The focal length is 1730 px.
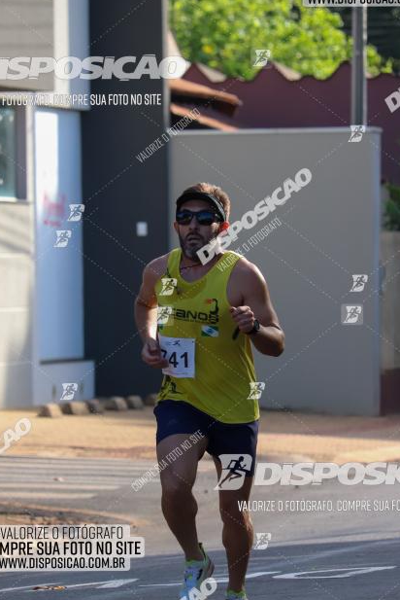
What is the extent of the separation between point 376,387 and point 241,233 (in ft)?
9.22

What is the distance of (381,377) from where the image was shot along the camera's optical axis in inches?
938

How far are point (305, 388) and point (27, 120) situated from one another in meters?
5.29

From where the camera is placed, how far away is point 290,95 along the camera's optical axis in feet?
109

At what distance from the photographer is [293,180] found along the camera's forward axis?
2373 cm

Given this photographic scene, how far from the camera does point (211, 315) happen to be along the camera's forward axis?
8149 millimetres

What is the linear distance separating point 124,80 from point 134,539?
1304cm

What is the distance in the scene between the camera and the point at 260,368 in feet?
78.8

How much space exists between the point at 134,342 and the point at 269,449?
6.15 meters

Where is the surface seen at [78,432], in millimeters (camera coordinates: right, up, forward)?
(-1462, -1584, 20696)

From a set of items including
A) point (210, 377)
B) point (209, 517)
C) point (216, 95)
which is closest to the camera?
point (210, 377)

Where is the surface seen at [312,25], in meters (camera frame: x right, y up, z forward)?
(3.86, 9.42, 59.68)

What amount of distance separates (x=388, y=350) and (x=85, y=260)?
14.8 ft

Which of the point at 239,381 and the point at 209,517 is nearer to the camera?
the point at 239,381

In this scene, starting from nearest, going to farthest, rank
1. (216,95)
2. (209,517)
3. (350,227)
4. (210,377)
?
(210,377), (209,517), (350,227), (216,95)

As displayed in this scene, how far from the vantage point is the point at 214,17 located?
57.4m

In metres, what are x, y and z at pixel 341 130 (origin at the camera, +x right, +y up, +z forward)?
(1.92, 2.29, 23.49)

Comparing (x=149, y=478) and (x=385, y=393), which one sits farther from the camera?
(x=385, y=393)

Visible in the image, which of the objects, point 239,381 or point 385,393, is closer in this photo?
point 239,381

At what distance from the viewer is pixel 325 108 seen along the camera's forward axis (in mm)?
32964

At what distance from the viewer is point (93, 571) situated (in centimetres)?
1114

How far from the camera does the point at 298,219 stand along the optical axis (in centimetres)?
2368

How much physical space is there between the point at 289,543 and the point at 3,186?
11505 mm
